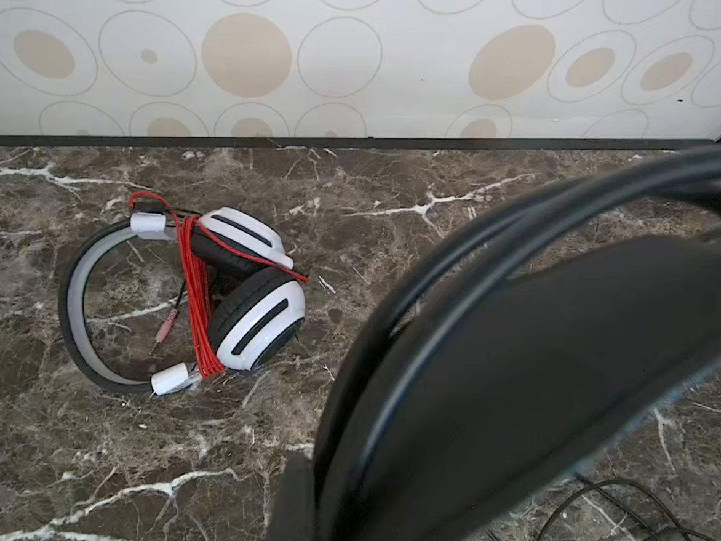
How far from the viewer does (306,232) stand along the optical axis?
494 millimetres

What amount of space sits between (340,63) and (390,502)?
50.9 centimetres

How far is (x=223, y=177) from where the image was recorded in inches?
19.85

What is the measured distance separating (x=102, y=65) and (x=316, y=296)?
35.2 cm

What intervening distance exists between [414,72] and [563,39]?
181mm

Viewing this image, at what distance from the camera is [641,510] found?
1.429 feet

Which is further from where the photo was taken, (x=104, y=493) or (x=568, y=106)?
(x=568, y=106)

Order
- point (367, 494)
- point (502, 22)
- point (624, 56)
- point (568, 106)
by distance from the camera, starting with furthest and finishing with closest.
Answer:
point (568, 106) > point (624, 56) > point (502, 22) > point (367, 494)

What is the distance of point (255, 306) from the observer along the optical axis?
34.5cm

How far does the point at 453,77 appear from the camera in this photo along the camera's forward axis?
541mm

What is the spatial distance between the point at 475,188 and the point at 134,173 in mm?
441

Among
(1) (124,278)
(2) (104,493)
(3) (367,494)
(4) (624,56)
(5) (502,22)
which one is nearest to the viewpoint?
(3) (367,494)

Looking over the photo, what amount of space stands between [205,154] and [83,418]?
0.312 m

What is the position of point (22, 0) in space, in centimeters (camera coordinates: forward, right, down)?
(36.9, -33.7, -25.1)

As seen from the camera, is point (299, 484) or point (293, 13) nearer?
point (299, 484)

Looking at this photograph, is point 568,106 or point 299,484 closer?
point 299,484

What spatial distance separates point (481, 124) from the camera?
619mm

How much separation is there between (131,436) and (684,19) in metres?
0.746

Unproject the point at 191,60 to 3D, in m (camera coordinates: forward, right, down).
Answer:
(0.457, -0.200, -0.230)

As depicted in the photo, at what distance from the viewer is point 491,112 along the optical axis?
23.79 inches

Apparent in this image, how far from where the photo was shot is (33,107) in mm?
469

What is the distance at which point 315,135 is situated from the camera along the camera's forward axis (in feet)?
1.918

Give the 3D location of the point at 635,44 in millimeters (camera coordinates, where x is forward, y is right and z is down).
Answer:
(539, 341, -266)
